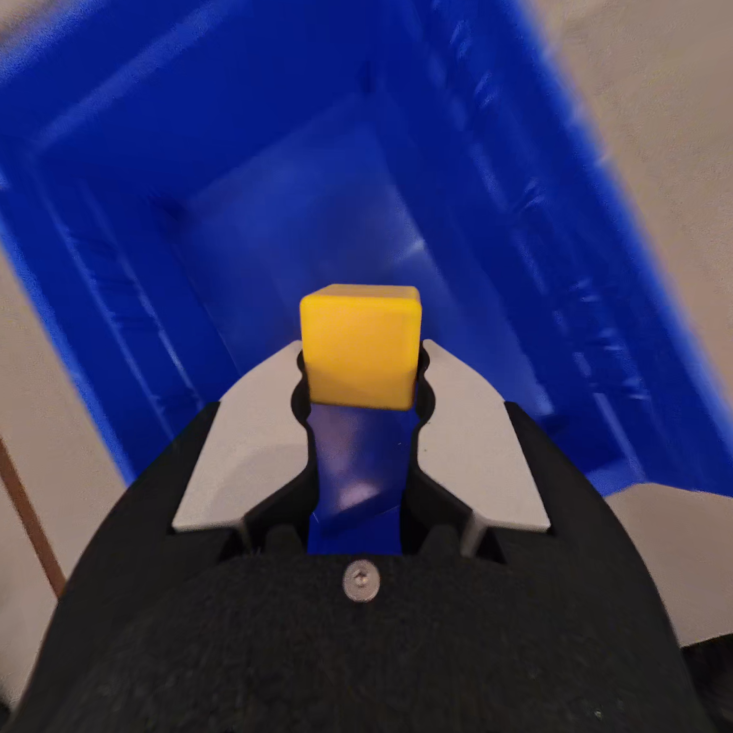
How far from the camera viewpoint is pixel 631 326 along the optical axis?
118 millimetres

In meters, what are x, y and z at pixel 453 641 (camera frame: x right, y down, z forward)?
(0.012, 0.038, 0.043)

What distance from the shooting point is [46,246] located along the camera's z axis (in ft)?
0.462

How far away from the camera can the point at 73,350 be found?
0.428ft

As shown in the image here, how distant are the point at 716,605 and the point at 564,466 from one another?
26.0 cm

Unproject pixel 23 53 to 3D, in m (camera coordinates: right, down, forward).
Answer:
(-0.135, -0.123, 0.121)

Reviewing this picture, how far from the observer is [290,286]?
22.0 cm

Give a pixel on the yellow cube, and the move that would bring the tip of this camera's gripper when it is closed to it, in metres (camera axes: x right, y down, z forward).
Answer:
(359, 350), offset (-0.001, 0.004, -0.037)

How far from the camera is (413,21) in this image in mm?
147

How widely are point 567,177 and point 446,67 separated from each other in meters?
0.084

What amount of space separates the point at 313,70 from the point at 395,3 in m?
0.053

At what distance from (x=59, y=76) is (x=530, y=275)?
231mm

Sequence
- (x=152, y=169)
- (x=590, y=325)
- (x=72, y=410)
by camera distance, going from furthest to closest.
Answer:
(x=72, y=410)
(x=152, y=169)
(x=590, y=325)

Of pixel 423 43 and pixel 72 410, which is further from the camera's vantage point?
pixel 72 410

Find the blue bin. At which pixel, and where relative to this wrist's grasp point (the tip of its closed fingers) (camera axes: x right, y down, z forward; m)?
(515, 198), offset (0.070, -0.067, -0.002)

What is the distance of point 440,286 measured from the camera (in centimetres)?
20.8

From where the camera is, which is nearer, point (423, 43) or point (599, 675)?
point (599, 675)

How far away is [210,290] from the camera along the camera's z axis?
0.740ft

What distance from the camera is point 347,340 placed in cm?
10.6
